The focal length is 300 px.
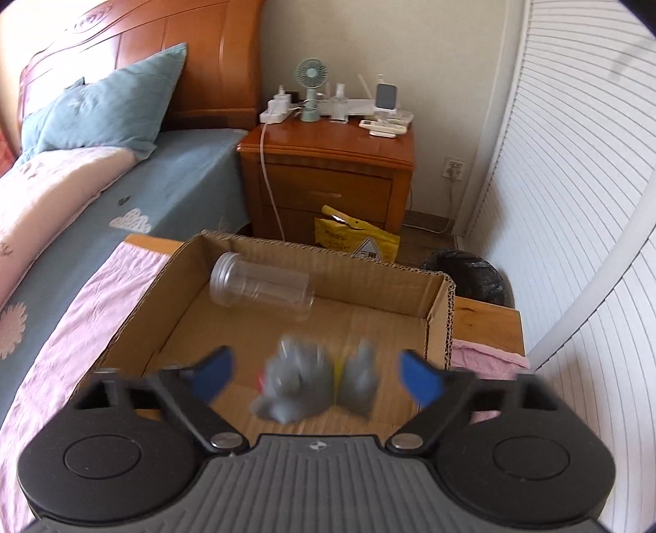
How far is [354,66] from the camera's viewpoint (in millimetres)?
856

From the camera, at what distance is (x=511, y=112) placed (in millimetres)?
754

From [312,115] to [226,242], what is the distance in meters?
0.747

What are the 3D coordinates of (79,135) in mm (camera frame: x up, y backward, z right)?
(494, -701, -807)

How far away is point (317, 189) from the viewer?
2.674ft

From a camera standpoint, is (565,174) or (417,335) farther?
(565,174)

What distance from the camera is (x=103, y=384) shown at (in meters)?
0.071

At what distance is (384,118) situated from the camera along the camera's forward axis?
0.804 metres

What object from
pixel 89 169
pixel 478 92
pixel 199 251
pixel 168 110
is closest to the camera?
pixel 199 251

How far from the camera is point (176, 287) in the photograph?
27.6cm

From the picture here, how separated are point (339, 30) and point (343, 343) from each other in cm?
102.6

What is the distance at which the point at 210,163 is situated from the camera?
0.729 m

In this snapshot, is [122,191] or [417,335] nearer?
[417,335]

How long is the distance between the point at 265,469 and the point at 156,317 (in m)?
0.249

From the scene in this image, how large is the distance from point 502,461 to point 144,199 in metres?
0.771

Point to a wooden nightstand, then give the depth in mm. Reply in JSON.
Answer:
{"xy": [328, 172], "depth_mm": 770}

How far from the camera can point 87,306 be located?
1.026 ft

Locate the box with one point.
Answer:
(441, 312)

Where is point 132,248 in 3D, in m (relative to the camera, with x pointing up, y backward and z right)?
(0.048, -0.382, -0.269)
